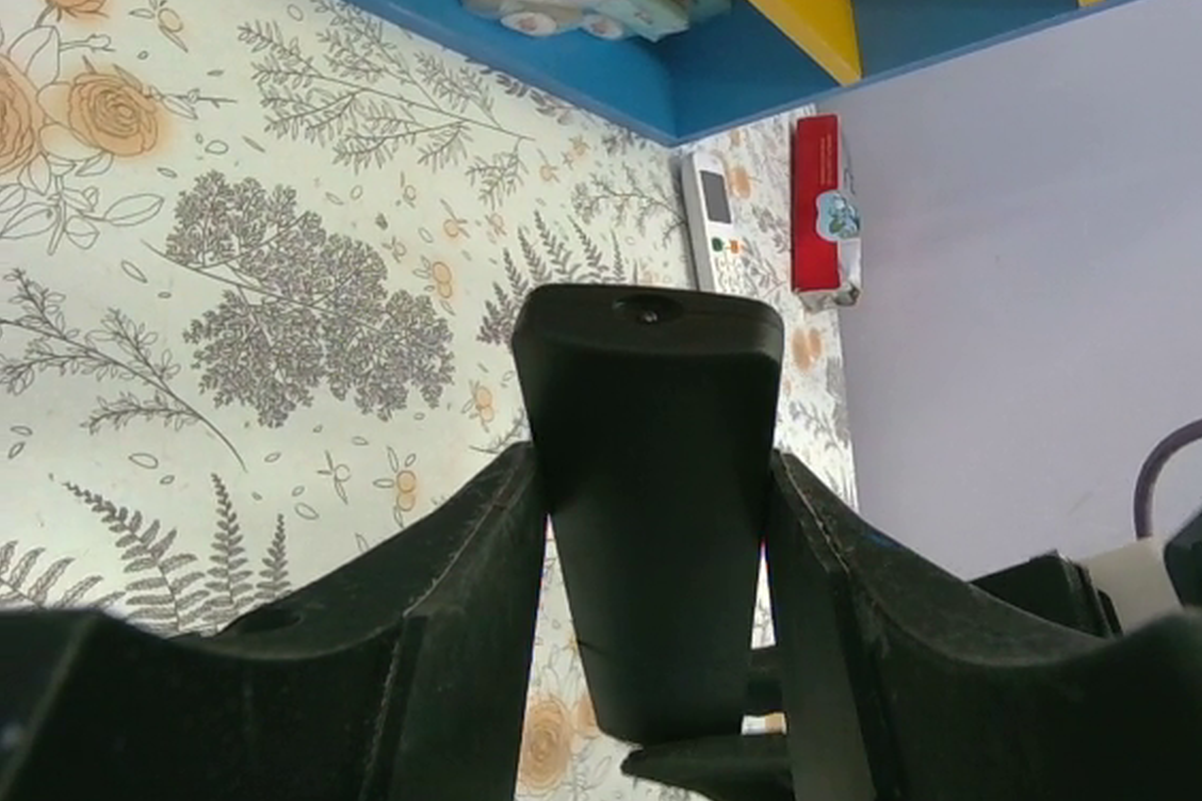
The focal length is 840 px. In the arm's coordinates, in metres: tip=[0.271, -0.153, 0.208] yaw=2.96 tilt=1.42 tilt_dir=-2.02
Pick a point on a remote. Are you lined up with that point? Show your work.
Remote: pixel (651, 403)
Spot straight below the gripper: (87, 551)
Offset right in the picture ≈ -0.030 m (measured parallel to the ground, though from here the point appears right of the landing spot)
Offset up in the picture ≈ -0.001 m
Picture right, in the arm's axes = (cos(yaw), sin(yaw)) = (cos(2.96), sin(2.96)) = (-0.984, 0.181)
Picture up, in the arm's axes = (-sin(yaw), cos(yaw)) = (-0.181, -0.984)
Move = offset right × picture right + offset up × picture up = -0.030 × (-0.984, 0.181) + (-0.001) × (-0.181, -0.984) = (0.030, -0.004) m
New position = tip + move = (0.271, -0.153) + (0.030, -0.004) = (0.301, -0.157) m
Length of the move = √(0.030² + (-0.004)²) = 0.030 m
Lined up (within 0.02 m)? 0.030 ≥ 0.02, so no
